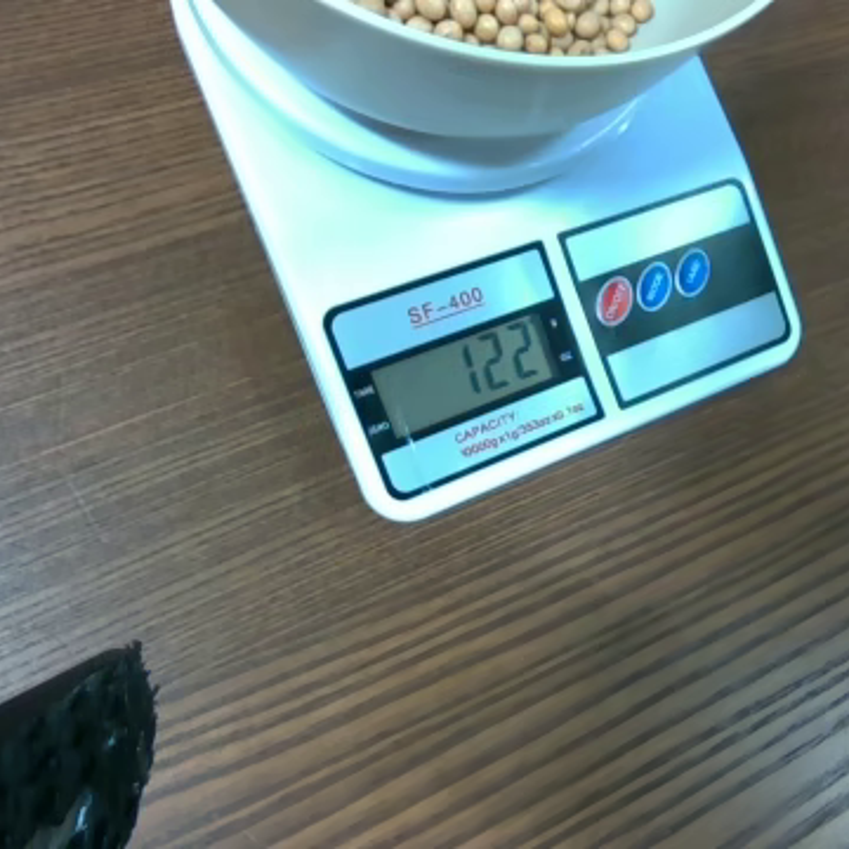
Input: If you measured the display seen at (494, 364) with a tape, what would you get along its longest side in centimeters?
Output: approx. 5.0 centimetres
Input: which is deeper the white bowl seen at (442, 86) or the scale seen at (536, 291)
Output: the scale
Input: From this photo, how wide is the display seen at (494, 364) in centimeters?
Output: approx. 2.0 centimetres
